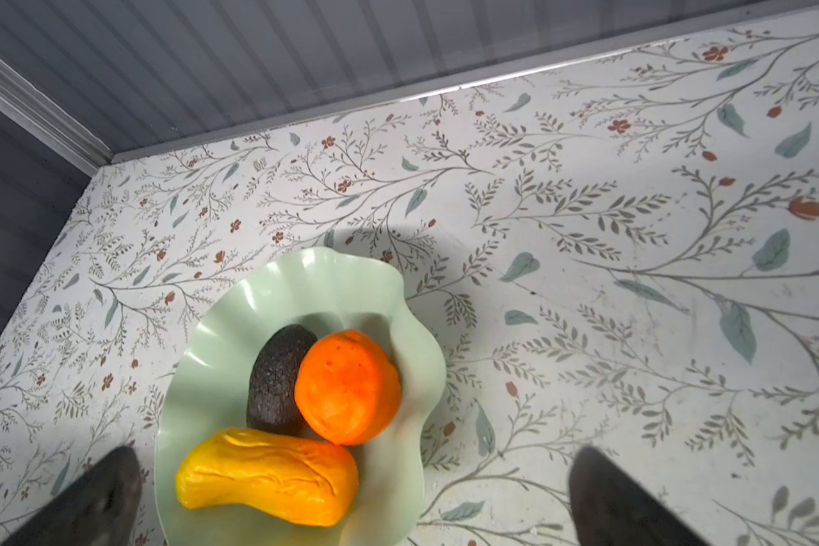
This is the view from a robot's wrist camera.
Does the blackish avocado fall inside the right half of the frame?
No
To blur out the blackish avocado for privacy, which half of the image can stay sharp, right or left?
Right
